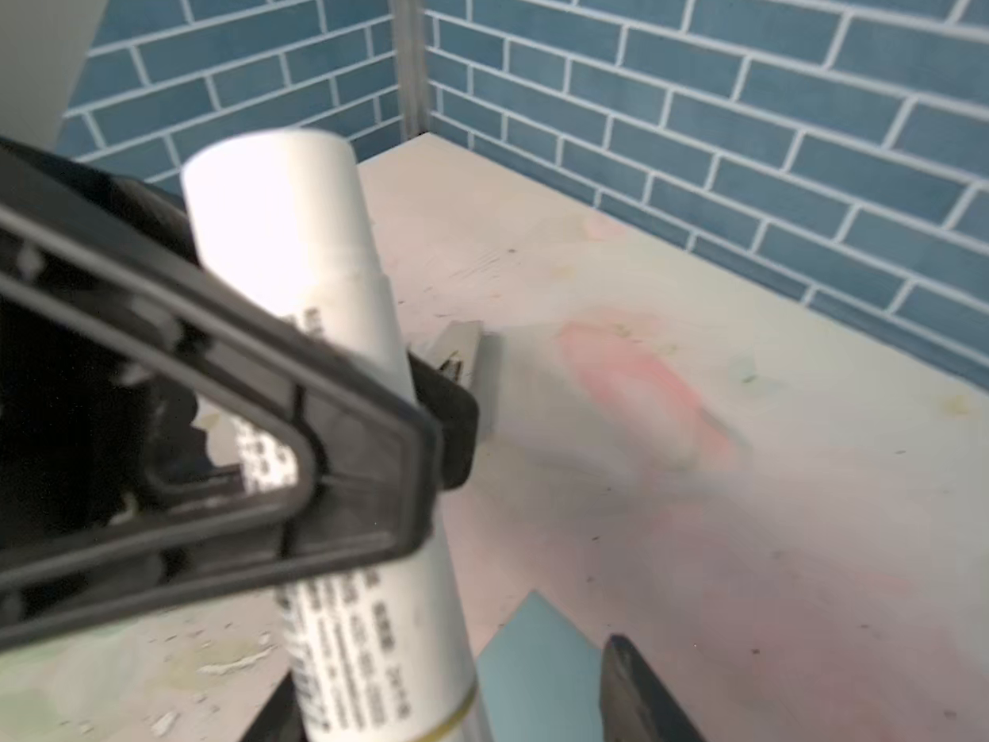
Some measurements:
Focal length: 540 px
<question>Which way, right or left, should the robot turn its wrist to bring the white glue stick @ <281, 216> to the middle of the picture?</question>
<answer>left</answer>
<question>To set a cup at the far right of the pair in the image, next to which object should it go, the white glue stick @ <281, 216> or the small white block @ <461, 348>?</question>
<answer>the small white block</answer>
